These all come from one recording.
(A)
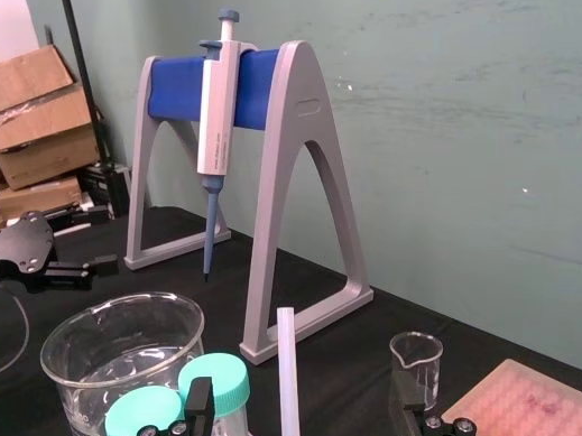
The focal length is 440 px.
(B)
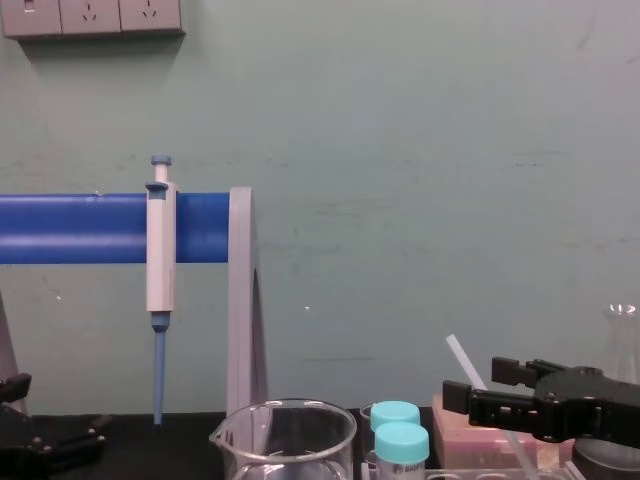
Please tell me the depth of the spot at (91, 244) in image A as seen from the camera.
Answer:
By my estimate, the spot at (91, 244) in image A is 70.6 centimeters from the camera.
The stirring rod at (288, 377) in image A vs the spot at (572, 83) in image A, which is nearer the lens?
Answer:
Of the stirring rod at (288, 377) in image A and the spot at (572, 83) in image A, the lower depth value goes to the stirring rod at (288, 377) in image A.
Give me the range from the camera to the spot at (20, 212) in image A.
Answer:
In camera coordinates, the spot at (20, 212) in image A has a depth of 163.3 centimeters.
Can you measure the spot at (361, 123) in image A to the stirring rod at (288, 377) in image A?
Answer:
The straight-line distance between the spot at (361, 123) in image A and the stirring rod at (288, 377) in image A is 69.5 centimeters.
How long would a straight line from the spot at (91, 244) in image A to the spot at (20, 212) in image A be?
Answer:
From the spot at (91, 244) in image A to the spot at (20, 212) in image A it is 116.4 centimeters.
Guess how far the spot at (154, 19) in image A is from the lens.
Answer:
The camera is separated from the spot at (154, 19) in image A by 126.6 centimeters.
